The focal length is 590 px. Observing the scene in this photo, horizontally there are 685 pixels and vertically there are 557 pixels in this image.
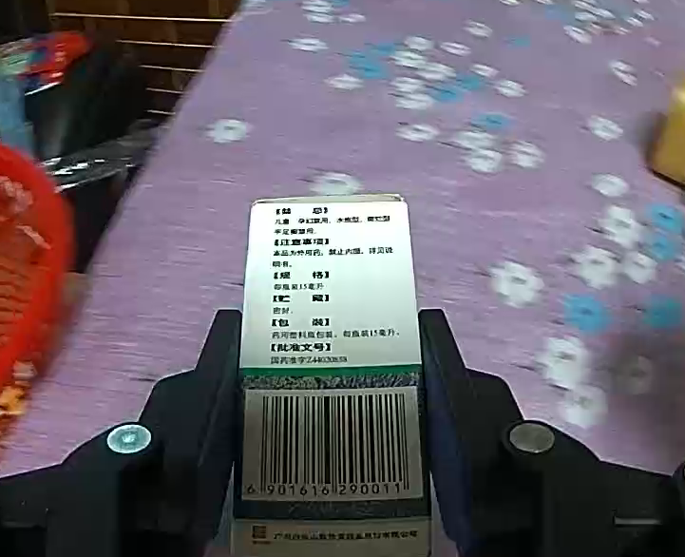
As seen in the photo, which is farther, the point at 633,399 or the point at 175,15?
the point at 175,15

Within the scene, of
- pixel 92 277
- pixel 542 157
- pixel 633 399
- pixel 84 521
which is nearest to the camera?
pixel 84 521

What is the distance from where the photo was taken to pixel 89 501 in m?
0.070

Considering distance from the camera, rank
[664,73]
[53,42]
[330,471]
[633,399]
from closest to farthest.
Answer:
[330,471]
[633,399]
[664,73]
[53,42]

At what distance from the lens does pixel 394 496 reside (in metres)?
0.099

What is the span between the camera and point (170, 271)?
268mm

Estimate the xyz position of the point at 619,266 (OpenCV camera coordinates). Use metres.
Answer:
(0.140, -0.002, 0.273)

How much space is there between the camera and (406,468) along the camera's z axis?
3.98 inches

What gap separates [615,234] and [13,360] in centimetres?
29.0

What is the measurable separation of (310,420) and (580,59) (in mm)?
439

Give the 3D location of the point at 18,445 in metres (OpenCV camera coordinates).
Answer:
(-0.126, 0.071, 0.201)

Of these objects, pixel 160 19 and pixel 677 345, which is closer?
pixel 677 345

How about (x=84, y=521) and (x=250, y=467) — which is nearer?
(x=84, y=521)

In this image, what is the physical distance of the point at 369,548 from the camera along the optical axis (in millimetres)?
96

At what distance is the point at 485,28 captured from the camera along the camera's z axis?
468mm

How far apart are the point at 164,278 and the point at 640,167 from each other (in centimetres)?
28.6

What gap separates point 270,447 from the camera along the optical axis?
0.102 m

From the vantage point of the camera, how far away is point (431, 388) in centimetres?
10.4

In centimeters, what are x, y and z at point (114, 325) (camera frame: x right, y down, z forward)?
(-9.9, 2.3, 24.3)

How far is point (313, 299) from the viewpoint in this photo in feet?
0.382

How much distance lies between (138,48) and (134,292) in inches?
37.18

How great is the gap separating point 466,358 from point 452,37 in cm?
32.3
